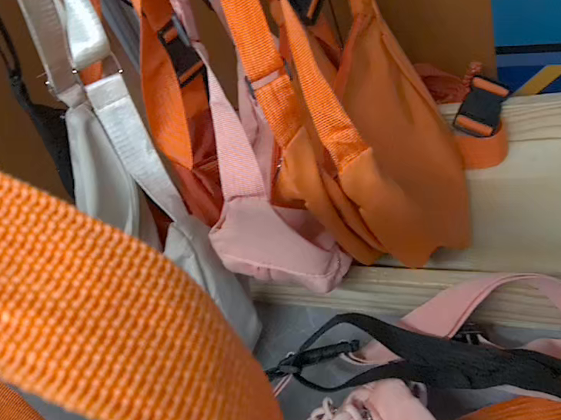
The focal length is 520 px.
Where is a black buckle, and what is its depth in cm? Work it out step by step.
Position in the image: (477, 121)
Opposite edges: (470, 136), (495, 81)
Size in pixels = sqrt((495 - 470)^2 + (136 - 81)^2) = 60 px
Actual size: about 6.3 cm
Distance from the camera = focal length * actual size / size in pixels = 520 * 6.3 / 60 = 54.6 cm
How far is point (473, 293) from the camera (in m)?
0.402
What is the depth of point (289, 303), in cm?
55.2
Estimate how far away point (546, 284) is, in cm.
39.0
